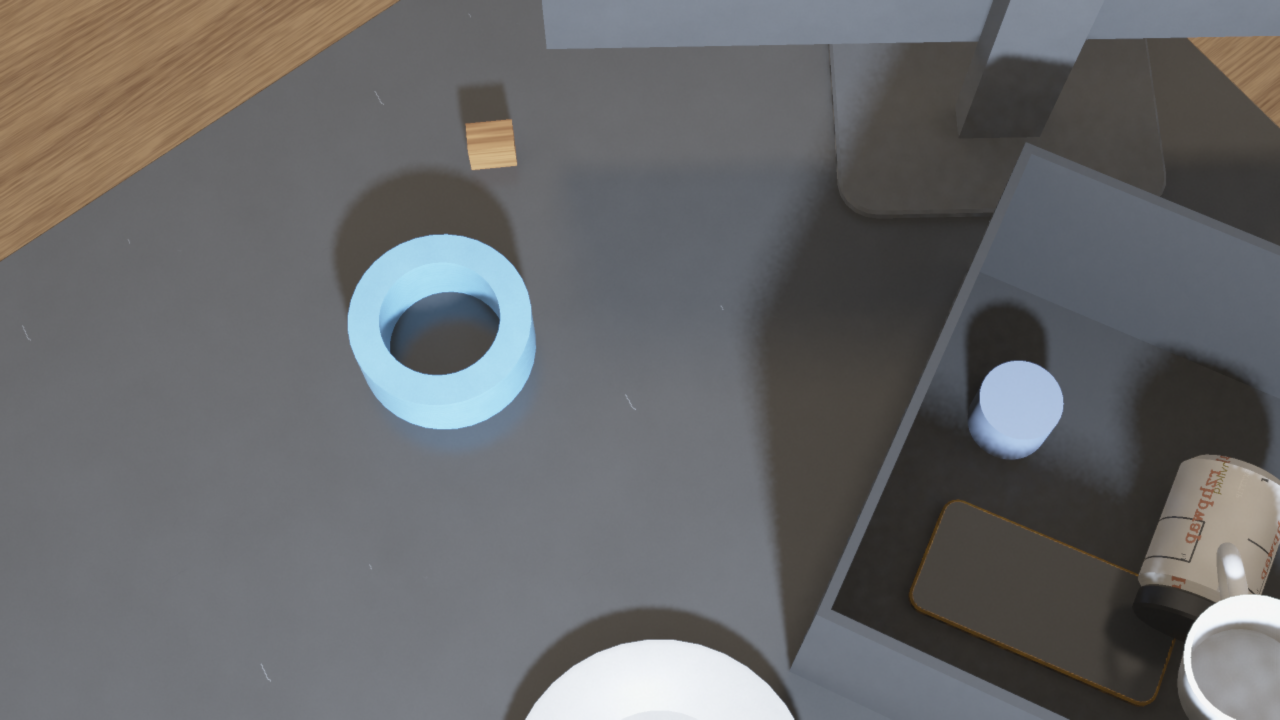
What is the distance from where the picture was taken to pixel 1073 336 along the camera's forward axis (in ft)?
3.583

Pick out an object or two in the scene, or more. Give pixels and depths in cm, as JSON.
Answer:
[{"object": "jar", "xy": [1195, 537], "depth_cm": 97.2}]

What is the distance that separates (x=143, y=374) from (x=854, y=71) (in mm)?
516

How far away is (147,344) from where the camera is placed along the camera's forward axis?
43.07 inches

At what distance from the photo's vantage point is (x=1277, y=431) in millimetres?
1070

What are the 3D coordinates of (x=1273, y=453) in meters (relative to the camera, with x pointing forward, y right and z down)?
(1.065, 0.402, 0.059)

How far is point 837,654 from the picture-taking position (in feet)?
3.019

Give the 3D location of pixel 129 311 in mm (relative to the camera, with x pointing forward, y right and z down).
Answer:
(1102, -335, -32)

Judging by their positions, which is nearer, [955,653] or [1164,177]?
[955,653]

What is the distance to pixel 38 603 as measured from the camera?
3.396 ft

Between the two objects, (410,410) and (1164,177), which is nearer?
(410,410)

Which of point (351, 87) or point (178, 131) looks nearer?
point (351, 87)

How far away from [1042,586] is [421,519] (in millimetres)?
386

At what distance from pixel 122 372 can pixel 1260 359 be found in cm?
72.2

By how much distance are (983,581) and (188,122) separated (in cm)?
119.8

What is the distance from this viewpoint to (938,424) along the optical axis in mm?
1071

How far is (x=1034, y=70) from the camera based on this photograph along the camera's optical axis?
105.0cm

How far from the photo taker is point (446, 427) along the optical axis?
1071mm
